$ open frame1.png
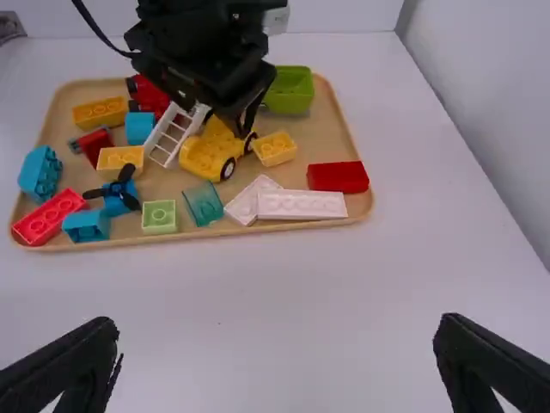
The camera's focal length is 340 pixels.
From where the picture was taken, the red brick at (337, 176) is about 15.0 inches away.
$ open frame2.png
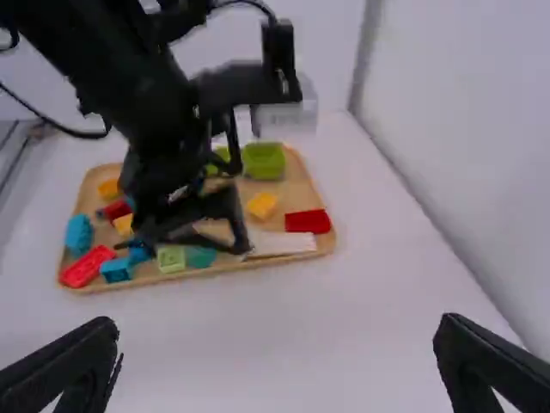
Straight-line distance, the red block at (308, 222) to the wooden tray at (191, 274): 7.1 inches.
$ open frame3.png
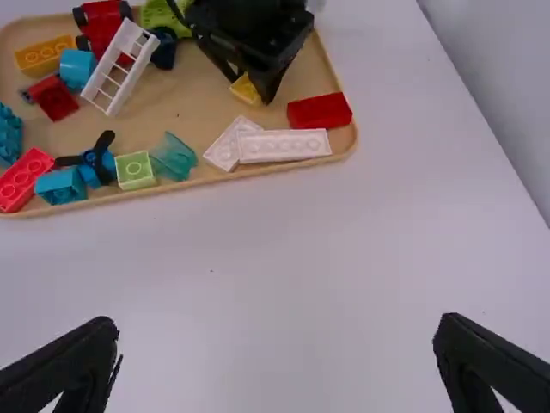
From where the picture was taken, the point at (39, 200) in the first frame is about 13.7 inches away.
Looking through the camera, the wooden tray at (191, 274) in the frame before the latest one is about 17.4 inches away.
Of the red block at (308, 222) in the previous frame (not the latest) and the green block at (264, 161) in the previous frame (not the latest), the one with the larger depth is the green block.
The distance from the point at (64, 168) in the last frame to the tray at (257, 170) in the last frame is 7.3 inches.
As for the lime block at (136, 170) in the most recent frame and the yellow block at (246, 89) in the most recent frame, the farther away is the yellow block.
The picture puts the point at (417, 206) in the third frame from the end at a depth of 15.5 inches.
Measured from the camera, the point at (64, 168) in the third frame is 12.7 inches away.
